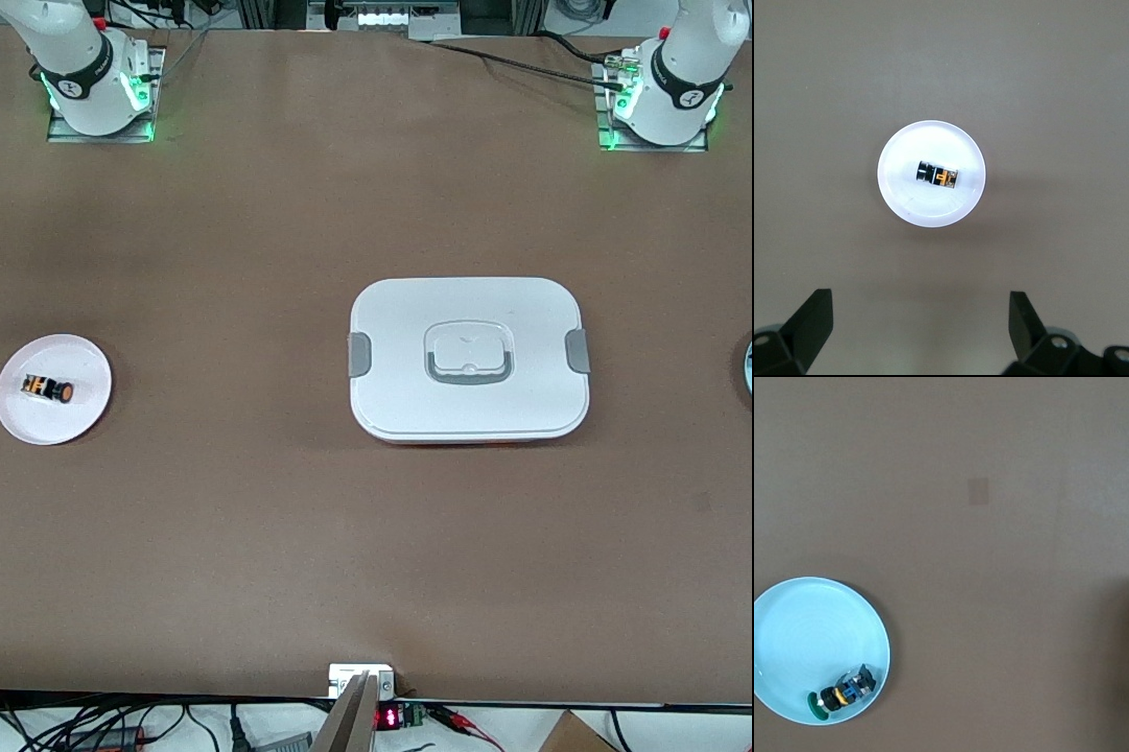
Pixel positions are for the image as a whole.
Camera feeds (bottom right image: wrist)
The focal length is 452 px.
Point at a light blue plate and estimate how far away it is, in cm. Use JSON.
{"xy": [800, 642], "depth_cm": 55.7}
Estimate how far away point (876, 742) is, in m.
0.58
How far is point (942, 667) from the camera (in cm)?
55.9
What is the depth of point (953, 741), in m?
0.58
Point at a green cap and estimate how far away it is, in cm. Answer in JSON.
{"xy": [841, 694], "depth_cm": 52.5}
